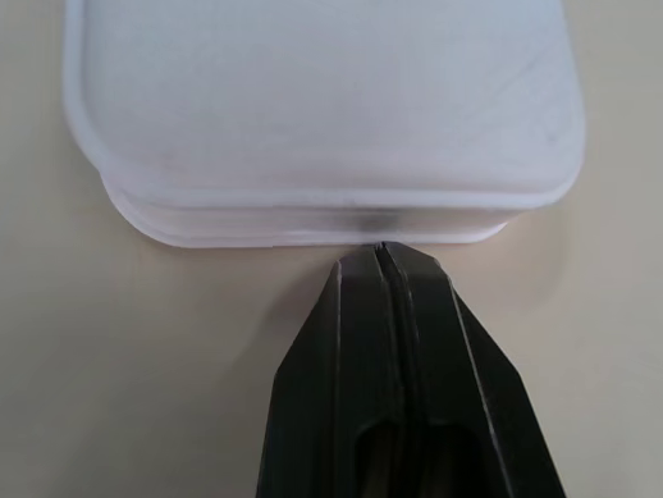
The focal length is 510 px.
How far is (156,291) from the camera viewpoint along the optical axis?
0.312ft

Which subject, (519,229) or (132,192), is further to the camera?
(519,229)

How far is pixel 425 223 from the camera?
93mm

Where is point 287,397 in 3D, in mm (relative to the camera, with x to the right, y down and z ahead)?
(-5, 18, 62)

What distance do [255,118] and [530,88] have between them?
51mm

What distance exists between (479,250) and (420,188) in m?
0.033

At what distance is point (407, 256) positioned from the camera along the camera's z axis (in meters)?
0.075

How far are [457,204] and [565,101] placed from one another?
3.0cm

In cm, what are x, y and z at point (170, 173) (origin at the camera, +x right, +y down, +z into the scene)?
(-2.3, -1.1, 7.3)

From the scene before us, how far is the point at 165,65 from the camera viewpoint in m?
0.078

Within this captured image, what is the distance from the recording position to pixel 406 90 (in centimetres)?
8.6

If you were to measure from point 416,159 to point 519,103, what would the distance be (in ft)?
0.080

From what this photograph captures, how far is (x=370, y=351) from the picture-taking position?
0.061 metres

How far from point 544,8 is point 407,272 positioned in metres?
0.064

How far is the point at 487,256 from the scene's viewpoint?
10.7 centimetres

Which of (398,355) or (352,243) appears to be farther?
(352,243)

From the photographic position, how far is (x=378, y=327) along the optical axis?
6.5 cm

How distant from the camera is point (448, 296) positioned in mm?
69

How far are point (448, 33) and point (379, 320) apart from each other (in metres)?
0.057

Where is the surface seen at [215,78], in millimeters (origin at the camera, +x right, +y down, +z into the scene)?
(-18, -26, 78)

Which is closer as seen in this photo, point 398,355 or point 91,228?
point 398,355
